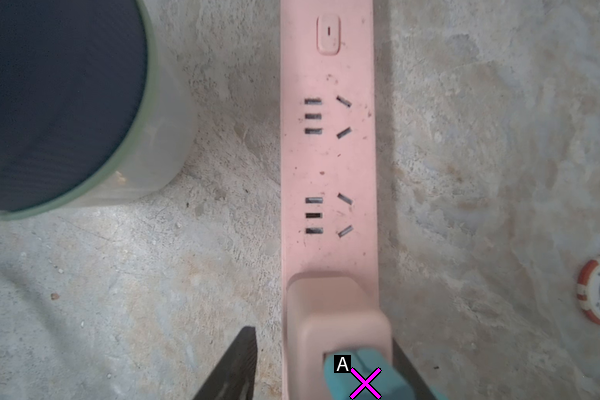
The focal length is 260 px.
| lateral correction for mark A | right by 1.2 cm |
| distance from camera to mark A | 6.1 cm |
